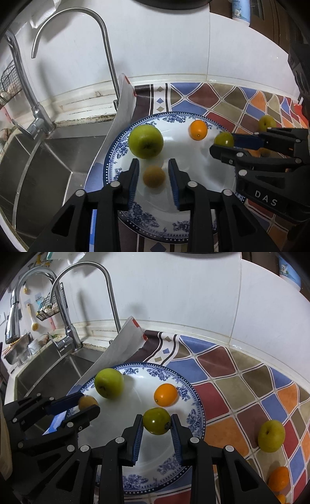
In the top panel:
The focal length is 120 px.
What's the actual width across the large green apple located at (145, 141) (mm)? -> 48 mm
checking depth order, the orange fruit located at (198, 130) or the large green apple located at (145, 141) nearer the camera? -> the large green apple
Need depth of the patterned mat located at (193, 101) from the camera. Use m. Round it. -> 0.29 m
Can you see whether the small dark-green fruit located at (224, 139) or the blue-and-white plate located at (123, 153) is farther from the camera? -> the blue-and-white plate
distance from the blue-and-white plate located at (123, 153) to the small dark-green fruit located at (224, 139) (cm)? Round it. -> 14 cm
